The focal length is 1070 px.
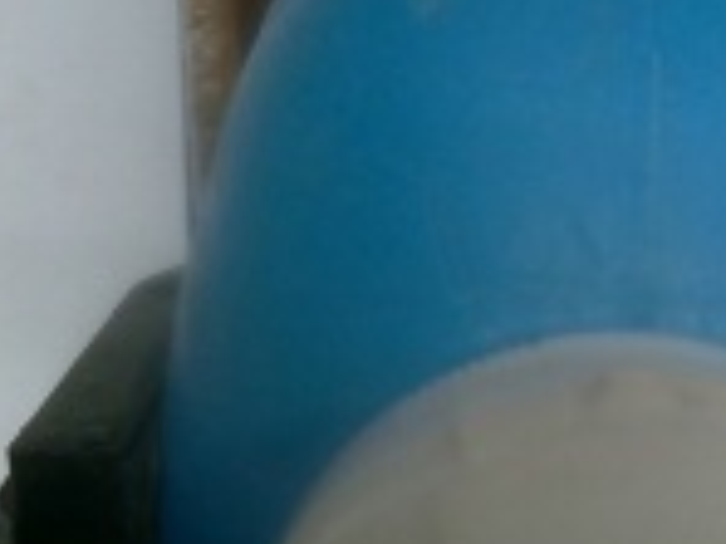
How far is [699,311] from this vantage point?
0.253 feet

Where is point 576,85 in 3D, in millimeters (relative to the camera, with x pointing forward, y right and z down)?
(82, 17, -14)

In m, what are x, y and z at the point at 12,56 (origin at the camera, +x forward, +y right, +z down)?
(0.295, -0.095, -0.059)

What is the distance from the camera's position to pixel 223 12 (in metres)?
0.122

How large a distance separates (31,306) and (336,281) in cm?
24.7

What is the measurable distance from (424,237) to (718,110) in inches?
0.99

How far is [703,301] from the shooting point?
0.253 feet

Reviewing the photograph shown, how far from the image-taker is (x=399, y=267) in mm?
80

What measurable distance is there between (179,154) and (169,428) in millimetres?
213

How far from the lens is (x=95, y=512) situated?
88mm

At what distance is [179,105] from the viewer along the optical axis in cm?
29.5

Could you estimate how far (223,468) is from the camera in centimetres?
8.6

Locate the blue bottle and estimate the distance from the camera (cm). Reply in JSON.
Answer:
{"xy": [600, 144], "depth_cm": 8.0}

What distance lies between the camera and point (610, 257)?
0.078 m
